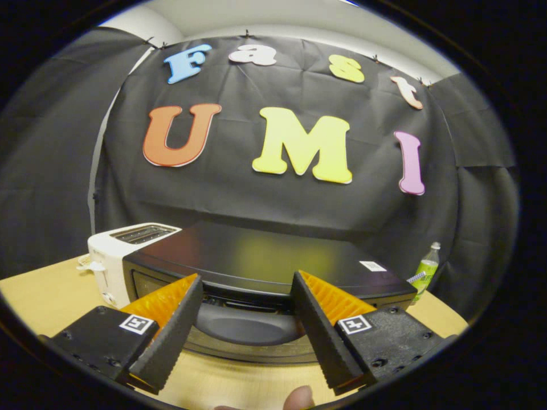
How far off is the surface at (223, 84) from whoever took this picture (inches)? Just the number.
24.1
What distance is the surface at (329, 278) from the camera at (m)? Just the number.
0.176
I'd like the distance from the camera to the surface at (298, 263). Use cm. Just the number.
21.1
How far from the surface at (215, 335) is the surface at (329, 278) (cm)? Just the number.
12.8
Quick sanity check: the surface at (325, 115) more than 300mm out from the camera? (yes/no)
Yes
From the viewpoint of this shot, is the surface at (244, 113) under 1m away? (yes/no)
Yes
